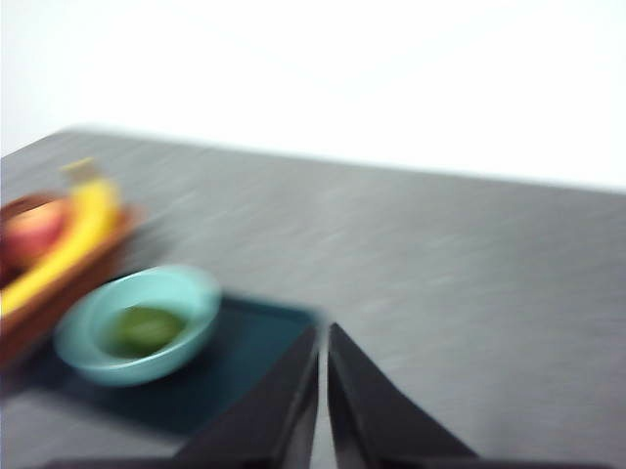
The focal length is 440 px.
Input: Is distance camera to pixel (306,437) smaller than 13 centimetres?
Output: yep
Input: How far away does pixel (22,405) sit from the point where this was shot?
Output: around 39.5 centimetres
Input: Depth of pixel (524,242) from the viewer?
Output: around 55.4 centimetres
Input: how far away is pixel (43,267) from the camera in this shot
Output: around 47.2 centimetres
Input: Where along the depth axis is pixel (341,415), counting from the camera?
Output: around 9.5 centimetres
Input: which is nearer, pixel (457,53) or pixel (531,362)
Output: pixel (531,362)
